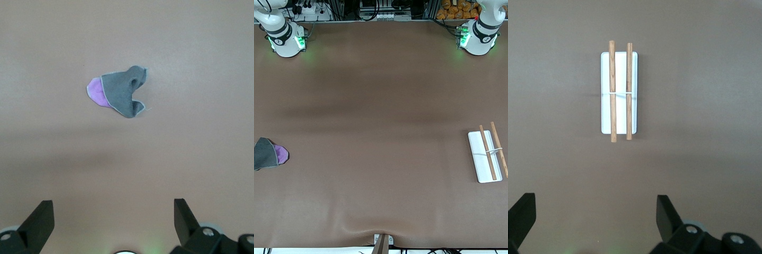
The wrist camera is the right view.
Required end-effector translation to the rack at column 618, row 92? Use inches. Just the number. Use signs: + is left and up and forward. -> -1, 5, 16
